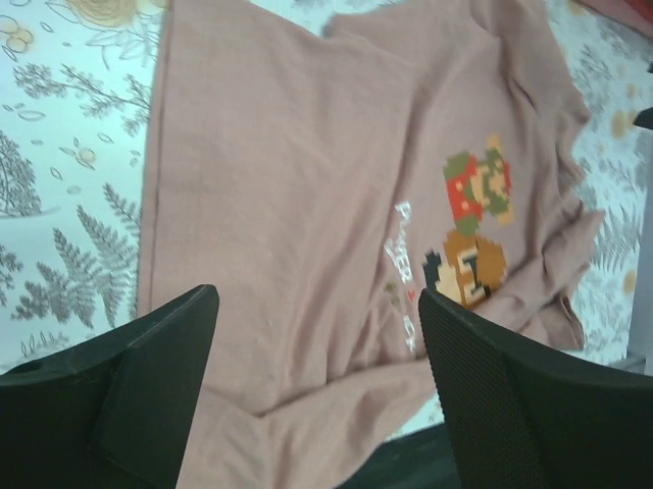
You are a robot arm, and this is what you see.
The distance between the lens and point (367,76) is 12.6 in.
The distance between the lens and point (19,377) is 2.6 in.
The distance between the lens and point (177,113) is 9.8 in.
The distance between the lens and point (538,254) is 17.6 in.
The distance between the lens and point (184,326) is 4.6 in.
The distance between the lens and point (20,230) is 8.5 in.
